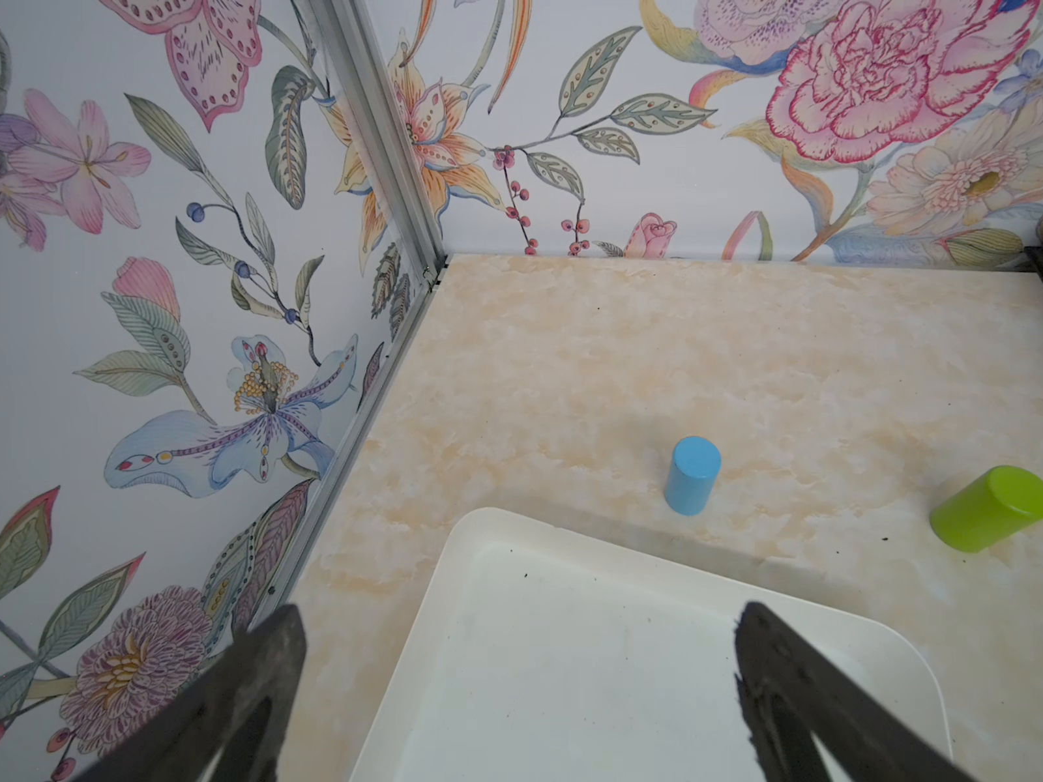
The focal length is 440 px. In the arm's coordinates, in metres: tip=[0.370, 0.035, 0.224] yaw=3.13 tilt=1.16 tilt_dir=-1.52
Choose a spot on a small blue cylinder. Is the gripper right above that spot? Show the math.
Small blue cylinder: pixel (696, 457)
Spot straight below the gripper: (573, 716)
Offset right in the image ≈ 0.092 m
Offset up in the image ≈ 0.124 m
Image right, in the arm's axes = (cos(yaw), sin(yaw)) = (cos(3.13), sin(3.13)) = (-1.000, 0.012)
Image up, in the arm's axes = (-sin(yaw), cos(yaw)) = (-0.012, -1.000)
Move = offset right × image right + offset up × image up = 0.092 × (-1.000, 0.012) + 0.124 × (-0.012, -1.000) = (-0.093, -0.123) m
Target = tip + move = (0.370, 0.035) + (-0.093, -0.123) = (0.277, -0.088) m
Length of the move = √((-0.093)² + (-0.123)²) = 0.154 m
Lined up (within 0.02 m)? 0.154 ≥ 0.02, so no
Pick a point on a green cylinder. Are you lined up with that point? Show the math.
Green cylinder: pixel (1005, 500)
Spot straight below the gripper: (573, 716)
Offset right in the image ≈ 0.248 m
Offset up in the image ≈ 0.085 m
Image right, in the arm's axes = (cos(yaw), sin(yaw)) = (cos(3.13), sin(3.13)) = (-1.000, 0.012)
Image up, in the arm's axes = (-sin(yaw), cos(yaw)) = (-0.012, -1.000)
Move = offset right × image right + offset up × image up = 0.248 × (-1.000, 0.012) + 0.085 × (-0.012, -1.000) = (-0.249, -0.082) m
Target = tip + move = (0.370, 0.035) + (-0.249, -0.082) = (0.121, -0.047) m
Length of the move = √((-0.249)² + (-0.082)²) = 0.262 m
Lined up (within 0.02 m)? 0.262 ≥ 0.02, so no
